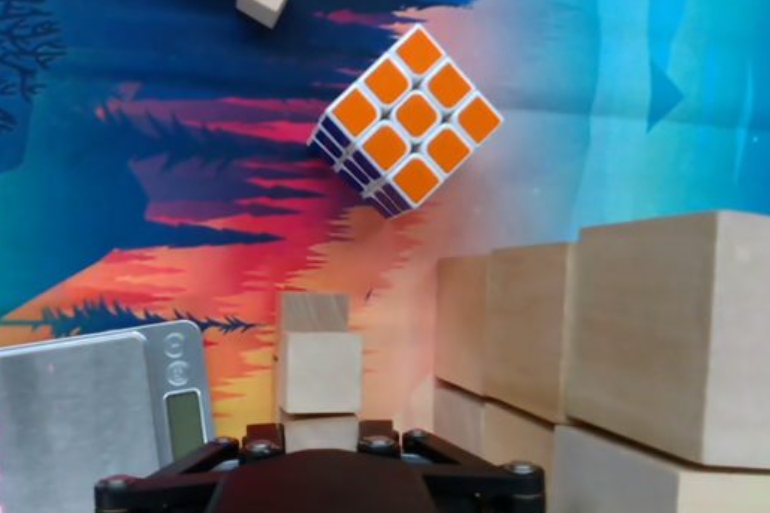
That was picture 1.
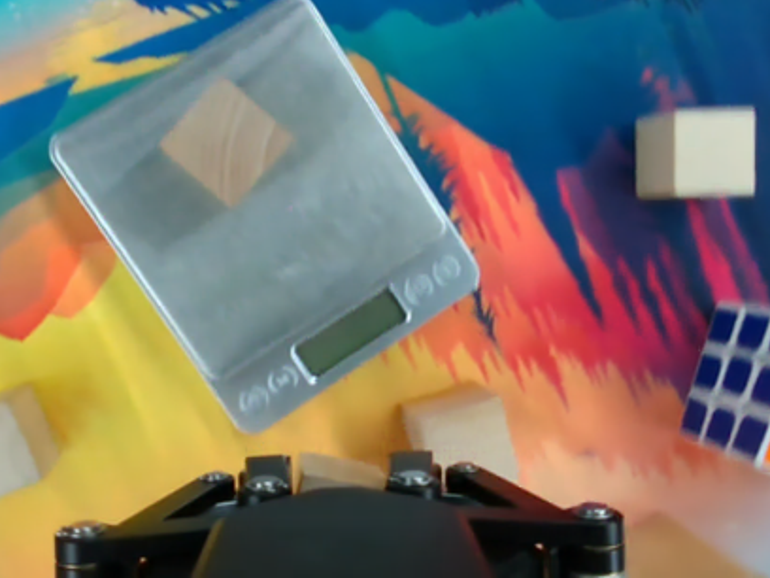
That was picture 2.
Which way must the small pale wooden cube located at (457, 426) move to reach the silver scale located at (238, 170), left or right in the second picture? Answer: Left.
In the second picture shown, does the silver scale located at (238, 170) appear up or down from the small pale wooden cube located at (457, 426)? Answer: Up.
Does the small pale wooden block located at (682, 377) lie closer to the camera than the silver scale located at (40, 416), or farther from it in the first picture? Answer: Closer.
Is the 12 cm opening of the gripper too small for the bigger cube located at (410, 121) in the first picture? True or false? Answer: False.
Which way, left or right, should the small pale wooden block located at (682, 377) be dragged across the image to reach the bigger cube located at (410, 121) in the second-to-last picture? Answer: Left.
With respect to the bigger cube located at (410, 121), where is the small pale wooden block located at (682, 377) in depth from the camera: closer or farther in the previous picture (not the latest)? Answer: Closer.
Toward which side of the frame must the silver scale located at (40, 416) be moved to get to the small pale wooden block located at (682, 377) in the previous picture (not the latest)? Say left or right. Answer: Right.
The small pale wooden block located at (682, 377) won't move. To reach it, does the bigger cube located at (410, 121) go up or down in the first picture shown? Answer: Down.
